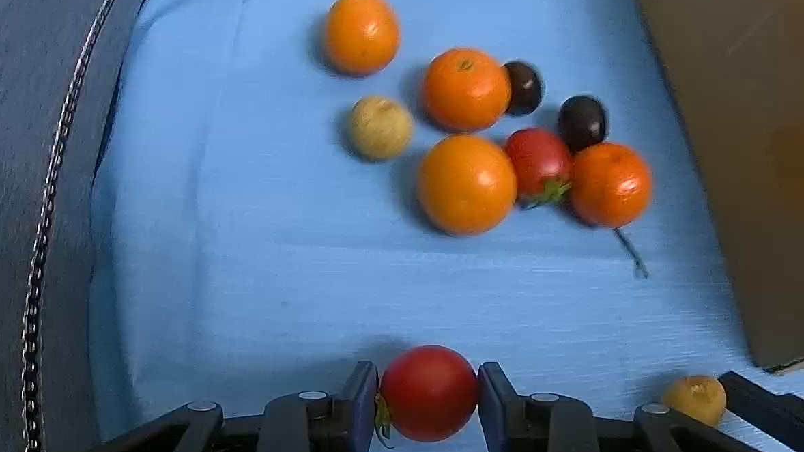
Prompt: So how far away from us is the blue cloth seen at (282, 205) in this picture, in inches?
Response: I'd say 7.8 inches.

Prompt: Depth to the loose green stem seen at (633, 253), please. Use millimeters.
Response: The depth is 235 millimeters.

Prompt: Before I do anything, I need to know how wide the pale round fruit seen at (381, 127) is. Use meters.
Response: Best guess: 0.028 meters.

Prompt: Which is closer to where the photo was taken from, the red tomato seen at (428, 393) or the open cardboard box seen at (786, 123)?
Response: The nearer one is the red tomato.

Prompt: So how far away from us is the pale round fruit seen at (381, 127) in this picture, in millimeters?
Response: About 203 millimeters from the camera.

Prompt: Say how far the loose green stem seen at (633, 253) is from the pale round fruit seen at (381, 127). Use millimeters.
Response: Straight line: 134 millimeters.

